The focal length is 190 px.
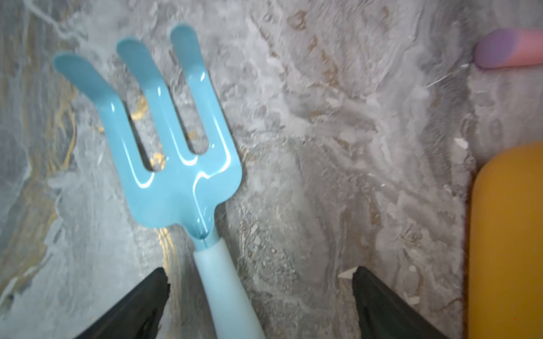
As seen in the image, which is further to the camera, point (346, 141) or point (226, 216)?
point (346, 141)

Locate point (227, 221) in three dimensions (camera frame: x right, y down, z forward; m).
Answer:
(-0.027, 0.030, 0.119)

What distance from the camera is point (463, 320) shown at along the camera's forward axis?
5.91 inches

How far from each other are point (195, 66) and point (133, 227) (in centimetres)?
9.8

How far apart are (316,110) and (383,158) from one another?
0.06 meters

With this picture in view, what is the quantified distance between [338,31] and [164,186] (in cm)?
15.9

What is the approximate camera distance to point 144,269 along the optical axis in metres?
0.11

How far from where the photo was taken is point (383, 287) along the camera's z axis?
80 millimetres

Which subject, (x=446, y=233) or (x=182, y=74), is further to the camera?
(x=446, y=233)

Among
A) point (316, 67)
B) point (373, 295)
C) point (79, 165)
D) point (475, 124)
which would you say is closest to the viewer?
point (373, 295)

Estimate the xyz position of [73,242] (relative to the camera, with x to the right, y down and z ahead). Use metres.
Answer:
(-0.109, 0.038, 0.101)

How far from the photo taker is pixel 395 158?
14.9 cm

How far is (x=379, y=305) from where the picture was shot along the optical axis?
0.255 feet

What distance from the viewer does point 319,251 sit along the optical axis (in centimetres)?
13.0

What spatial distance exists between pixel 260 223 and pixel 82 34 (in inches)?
5.96

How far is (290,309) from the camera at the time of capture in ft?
0.40

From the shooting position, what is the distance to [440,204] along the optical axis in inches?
6.08

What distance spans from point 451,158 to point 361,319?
14.1cm

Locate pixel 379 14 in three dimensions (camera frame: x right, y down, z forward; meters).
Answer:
(0.085, -0.114, 0.157)

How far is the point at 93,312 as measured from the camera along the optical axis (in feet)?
0.33

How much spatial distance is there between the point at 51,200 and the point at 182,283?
84mm

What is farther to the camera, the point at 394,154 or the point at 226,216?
the point at 394,154

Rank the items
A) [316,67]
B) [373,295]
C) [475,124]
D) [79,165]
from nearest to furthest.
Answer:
[373,295] < [79,165] < [316,67] < [475,124]
